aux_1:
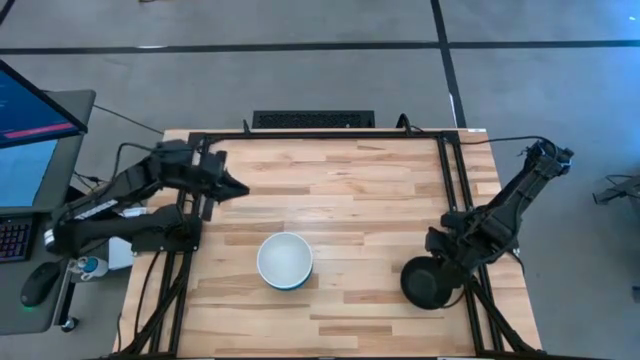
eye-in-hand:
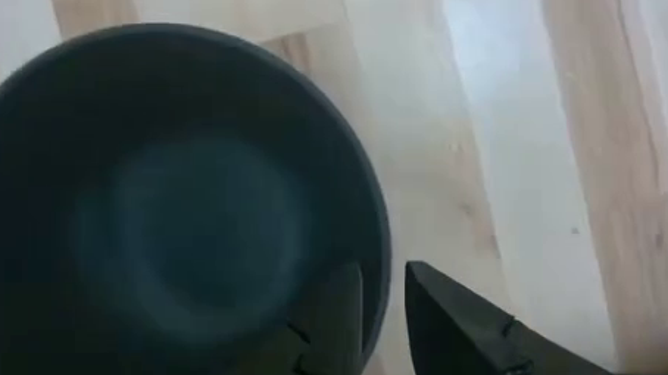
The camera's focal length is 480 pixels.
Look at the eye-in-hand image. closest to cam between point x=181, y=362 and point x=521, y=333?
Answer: point x=521, y=333
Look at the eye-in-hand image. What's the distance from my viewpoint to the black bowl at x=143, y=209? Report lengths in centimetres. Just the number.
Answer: 20.4
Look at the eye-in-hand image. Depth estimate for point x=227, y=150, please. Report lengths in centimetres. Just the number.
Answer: 20.3
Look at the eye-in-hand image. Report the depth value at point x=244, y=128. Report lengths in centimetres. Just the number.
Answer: 19.5
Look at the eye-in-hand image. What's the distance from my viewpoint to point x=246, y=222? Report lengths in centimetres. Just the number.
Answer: 20.9
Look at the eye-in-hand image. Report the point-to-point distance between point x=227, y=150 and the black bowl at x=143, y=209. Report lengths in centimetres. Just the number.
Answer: 4.4
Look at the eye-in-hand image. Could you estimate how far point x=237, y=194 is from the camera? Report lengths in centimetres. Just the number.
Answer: 20.8
